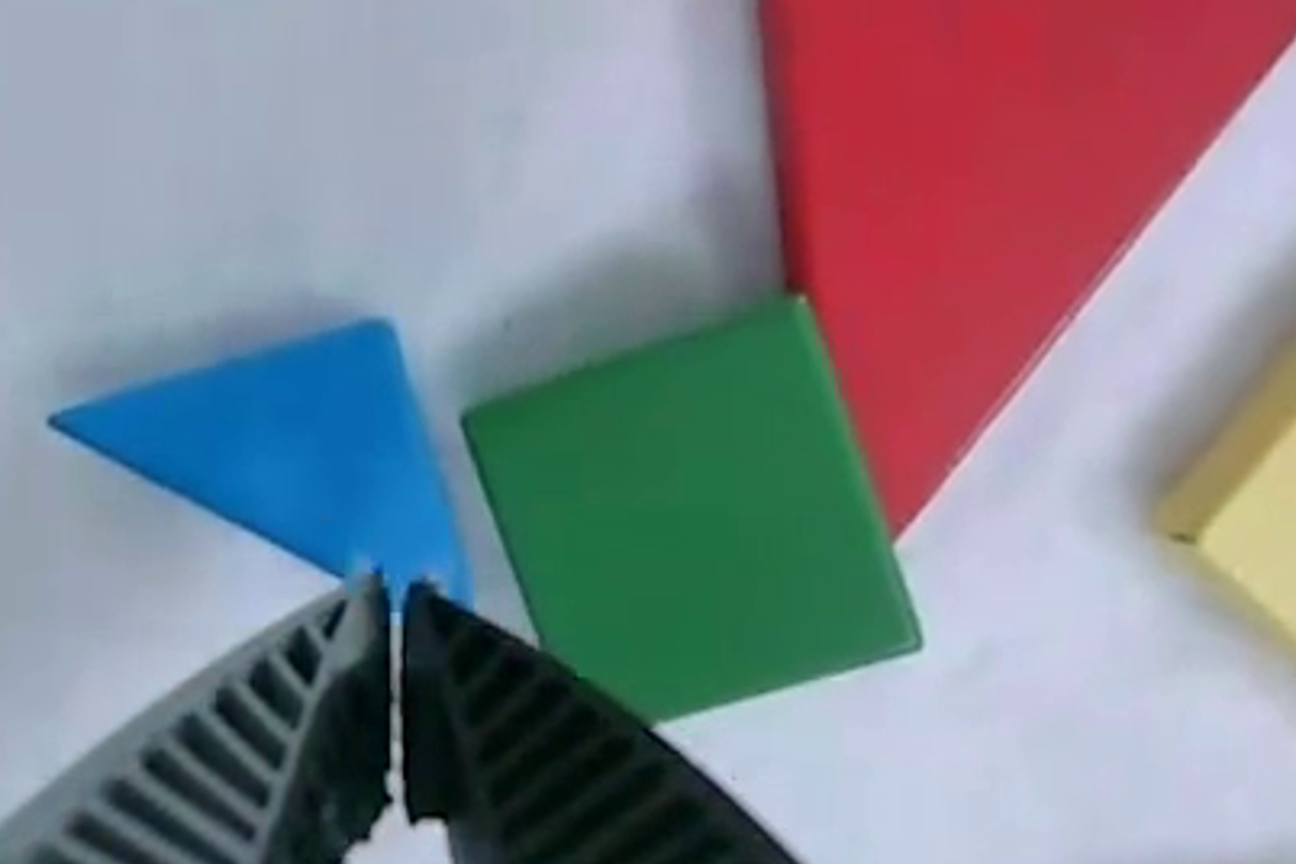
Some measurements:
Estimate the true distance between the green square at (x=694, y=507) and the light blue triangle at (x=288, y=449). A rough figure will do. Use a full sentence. The estimated distance from the light blue triangle to the green square is 38mm.
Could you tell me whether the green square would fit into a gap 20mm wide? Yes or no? No
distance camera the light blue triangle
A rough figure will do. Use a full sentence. Relative to the camera, the light blue triangle sits at a depth of 134mm.
